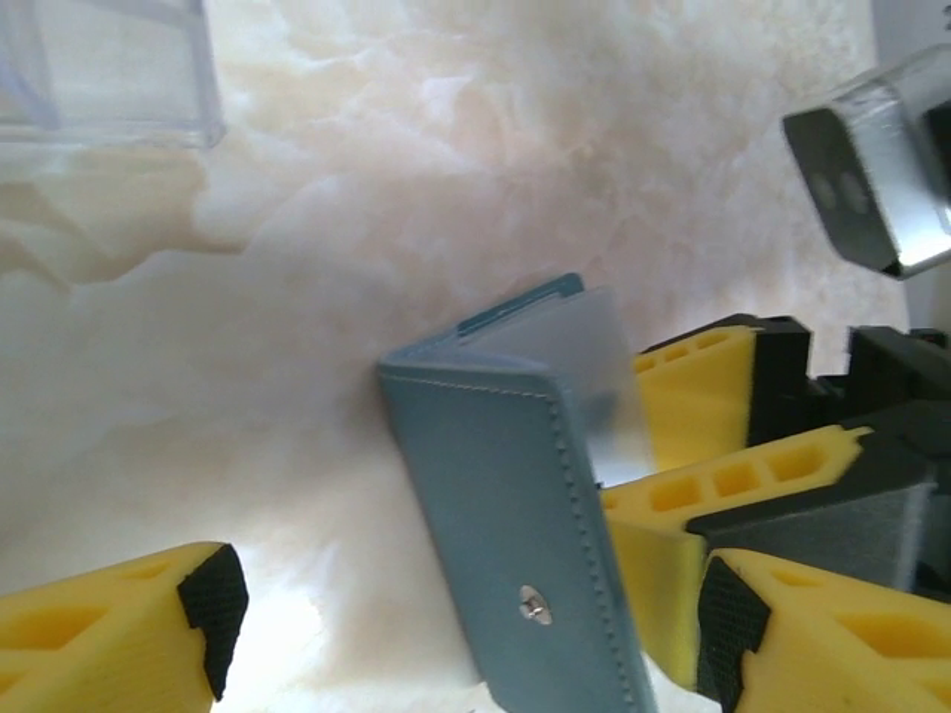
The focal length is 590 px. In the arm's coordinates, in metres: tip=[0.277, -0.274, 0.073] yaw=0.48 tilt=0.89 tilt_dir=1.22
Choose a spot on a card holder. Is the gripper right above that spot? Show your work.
Card holder: pixel (513, 520)
Spot straight below the gripper: (300, 524)
Gap right in the picture ≈ 0.027 m
Gap up in the picture ≈ 0.004 m
Picture right, in the arm's axes = (cos(yaw), sin(yaw)) = (cos(0.48), sin(0.48)) = (0.887, 0.462)
Picture up, in the arm's axes = (-sin(yaw), cos(yaw)) = (-0.462, 0.887)
Move = gap right × picture right + gap up × picture up = 0.027 × (0.887, 0.462) + 0.004 × (-0.462, 0.887) = (0.022, 0.016) m
Target = tip + move = (0.277, -0.274) + (0.022, 0.016) = (0.299, -0.258) m
Distance to move = √(0.022² + 0.016²) = 0.027 m
Lined up (within 0.02 m)? 0.027 ≥ 0.02, so no
